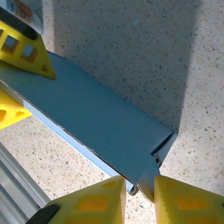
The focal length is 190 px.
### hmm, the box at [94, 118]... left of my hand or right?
Left.

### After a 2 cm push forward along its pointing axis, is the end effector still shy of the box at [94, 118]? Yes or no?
Yes.

